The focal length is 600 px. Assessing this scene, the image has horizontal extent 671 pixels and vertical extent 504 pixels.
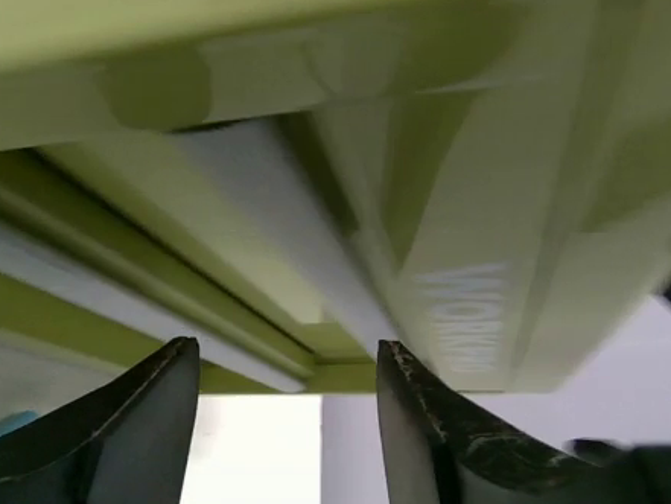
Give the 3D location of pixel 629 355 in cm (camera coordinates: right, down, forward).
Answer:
(30.7, 10.9, 63.2)

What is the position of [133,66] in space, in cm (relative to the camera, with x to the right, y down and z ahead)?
(-2.1, -1.9, 6.1)

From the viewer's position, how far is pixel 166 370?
4.51 inches

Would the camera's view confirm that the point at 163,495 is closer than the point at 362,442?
Yes

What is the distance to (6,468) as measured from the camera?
0.065 m

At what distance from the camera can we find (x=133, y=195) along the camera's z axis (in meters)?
0.130

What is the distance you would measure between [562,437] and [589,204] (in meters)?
0.593

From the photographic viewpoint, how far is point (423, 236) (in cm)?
10.9

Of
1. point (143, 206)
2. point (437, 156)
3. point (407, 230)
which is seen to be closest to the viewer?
point (437, 156)

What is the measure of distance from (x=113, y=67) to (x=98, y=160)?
2.37 inches

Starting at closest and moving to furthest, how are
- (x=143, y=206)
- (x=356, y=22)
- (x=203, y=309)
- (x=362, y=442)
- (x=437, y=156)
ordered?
(x=356, y=22) → (x=437, y=156) → (x=143, y=206) → (x=203, y=309) → (x=362, y=442)

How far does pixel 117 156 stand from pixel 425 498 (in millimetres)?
83

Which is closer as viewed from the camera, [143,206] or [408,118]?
[408,118]

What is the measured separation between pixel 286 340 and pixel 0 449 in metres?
0.193

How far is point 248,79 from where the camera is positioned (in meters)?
0.063

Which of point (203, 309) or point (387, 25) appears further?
point (203, 309)

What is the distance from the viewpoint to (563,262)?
119 mm

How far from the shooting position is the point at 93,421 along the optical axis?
0.088 meters

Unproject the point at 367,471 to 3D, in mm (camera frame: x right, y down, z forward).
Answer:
(35, 242, 648)

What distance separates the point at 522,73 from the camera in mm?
65

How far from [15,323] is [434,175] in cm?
16.0

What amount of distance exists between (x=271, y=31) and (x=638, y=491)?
4.7 centimetres

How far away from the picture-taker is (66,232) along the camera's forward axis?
12.3cm
